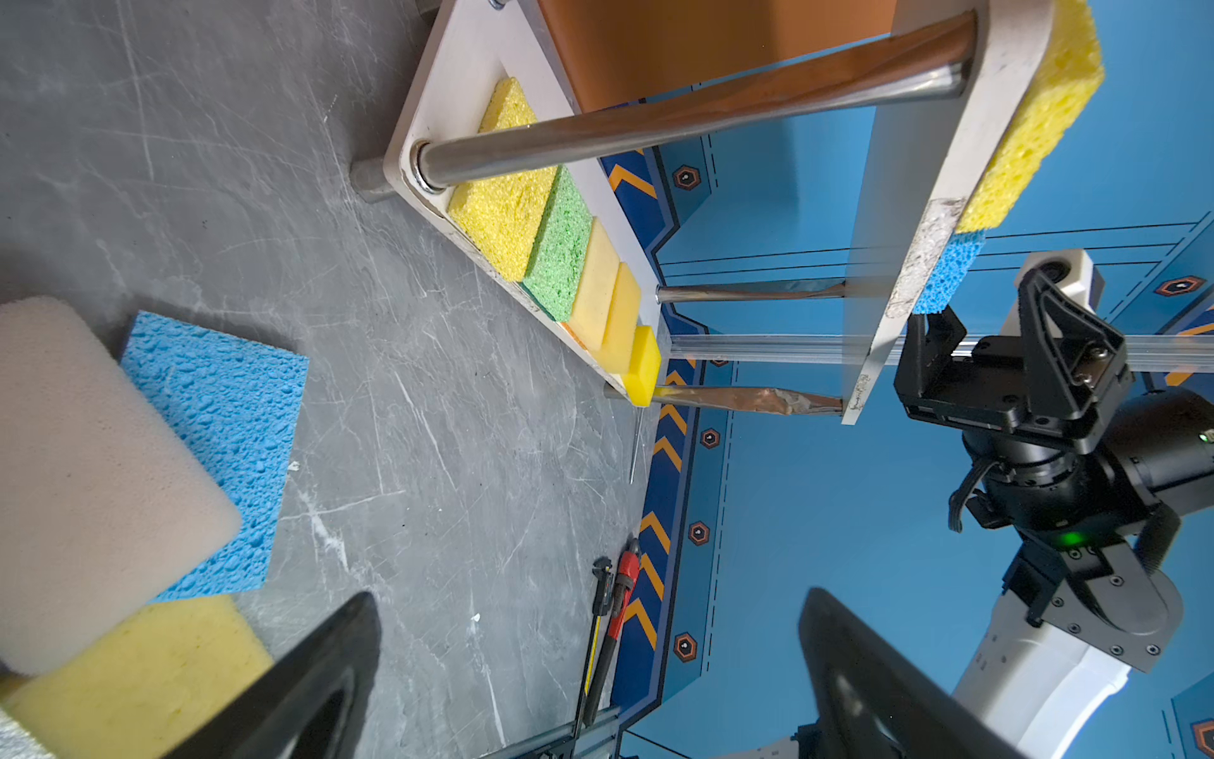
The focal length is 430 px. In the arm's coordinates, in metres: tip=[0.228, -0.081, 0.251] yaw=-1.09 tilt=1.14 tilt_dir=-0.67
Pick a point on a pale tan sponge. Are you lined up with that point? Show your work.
Pale tan sponge: at (116, 512)
Where the gripper would land if lowered vertically: (176, 483)
Gap right in the picture ~ -0.017 m
Gap up in the picture ~ -0.006 m
Picture right, in the arm's axes = (cos(yaw), sin(yaw)) = (cos(-1.09), sin(-1.09)) = (0.462, -0.887)
Picture up, in the arm's axes = (-sin(yaw), cos(yaw)) = (0.887, 0.462)
Move = gap right * picture right + gap up * picture up = -0.017 * (0.462, -0.887) + (-0.006) * (0.887, 0.462) = (-0.013, 0.012) m
New position = tip + move = (0.228, -0.081) + (-0.013, 0.012) = (0.215, -0.069) m
Length of the move = sqrt((-0.013)**2 + 0.012**2) = 0.018 m
Lined up (within 0.02 m)? 0.018 < 0.02, so yes
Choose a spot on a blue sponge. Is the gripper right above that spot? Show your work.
Blue sponge: at (221, 386)
Where the gripper would land if lowered vertically: (176, 483)
Gap right in the picture ~ 0.033 m
Gap up in the picture ~ 0.033 m
Picture right, in the arm's axes = (cos(yaw), sin(yaw)) = (cos(-1.09), sin(-1.09)) = (0.462, -0.887)
Picture up, in the arm's axes = (-sin(yaw), cos(yaw)) = (0.887, 0.462)
Move = gap right * picture right + gap up * picture up = 0.033 * (0.462, -0.887) + 0.033 * (0.887, 0.462) = (0.045, -0.014) m
New position = tip + move = (0.228, -0.081) + (0.045, -0.014) = (0.273, -0.095) m
Length of the move = sqrt(0.045**2 + (-0.014)**2) = 0.047 m
Lined up (within 0.02 m)? 0.047 >= 0.02, so no
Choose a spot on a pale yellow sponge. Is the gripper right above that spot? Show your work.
Pale yellow sponge: at (1068, 77)
Where the gripper would land if lowered vertically: (176, 483)
Gap right in the picture ~ 0.119 m
Gap up in the picture ~ 0.135 m
Picture right, in the arm's axes = (cos(yaw), sin(yaw)) = (cos(-1.09), sin(-1.09)) = (0.462, -0.887)
Picture up, in the arm's axes = (-sin(yaw), cos(yaw)) = (0.887, 0.462)
Move = gap right * picture right + gap up * picture up = 0.119 * (0.462, -0.887) + 0.135 * (0.887, 0.462) = (0.175, -0.043) m
New position = tip + move = (0.228, -0.081) + (0.175, -0.043) = (0.403, -0.124) m
Length of the move = sqrt(0.175**2 + (-0.043)**2) = 0.180 m
Lined up (within 0.02 m)? 0.180 >= 0.02, so no
